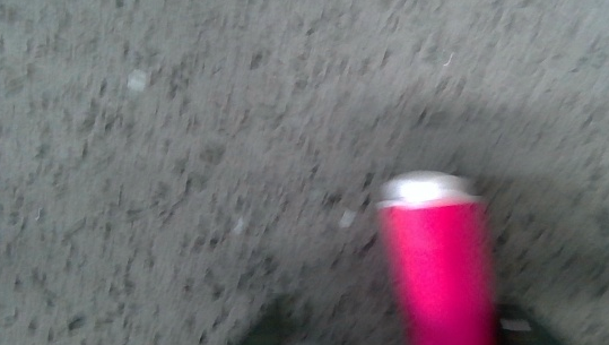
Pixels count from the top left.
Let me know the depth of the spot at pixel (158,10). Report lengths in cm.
The depth is 14.7 cm.

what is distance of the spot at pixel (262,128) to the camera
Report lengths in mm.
Roughly 144 mm.

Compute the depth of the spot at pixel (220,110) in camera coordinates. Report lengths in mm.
145 mm from the camera.

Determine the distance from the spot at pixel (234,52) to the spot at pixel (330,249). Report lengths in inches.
My estimate is 1.6 in.

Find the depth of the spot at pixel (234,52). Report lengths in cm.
Its depth is about 14.5 cm.

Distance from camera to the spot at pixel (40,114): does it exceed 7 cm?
yes

